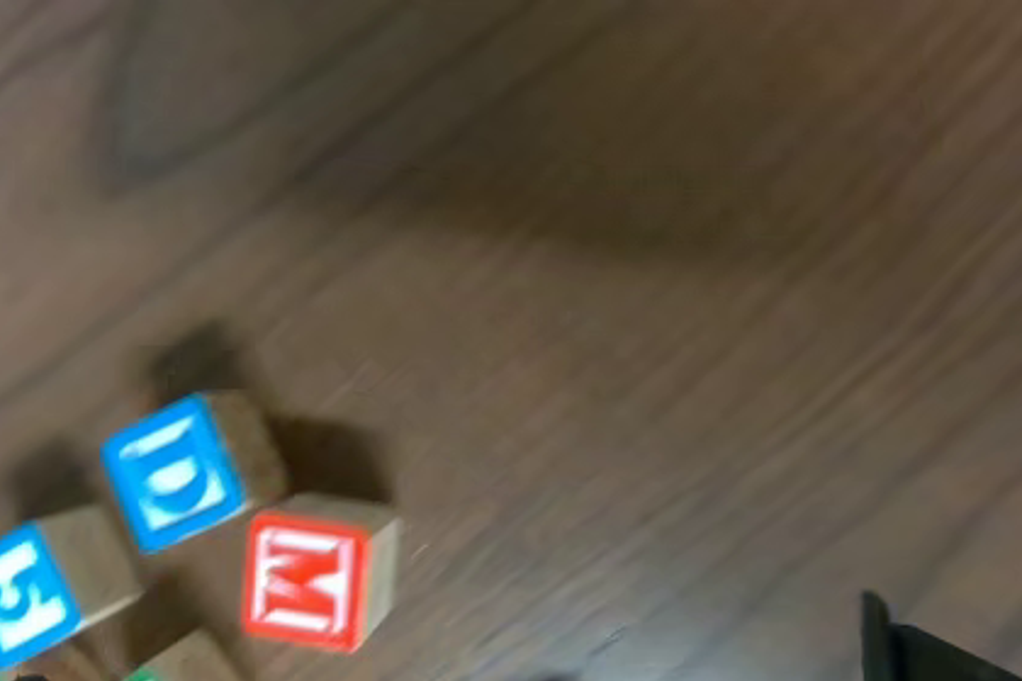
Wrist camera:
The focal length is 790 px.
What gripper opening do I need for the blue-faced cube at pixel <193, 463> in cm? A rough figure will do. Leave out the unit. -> 4
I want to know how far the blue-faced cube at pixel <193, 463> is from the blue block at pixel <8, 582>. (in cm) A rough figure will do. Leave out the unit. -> 6
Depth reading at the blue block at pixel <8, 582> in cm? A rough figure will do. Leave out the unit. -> 20
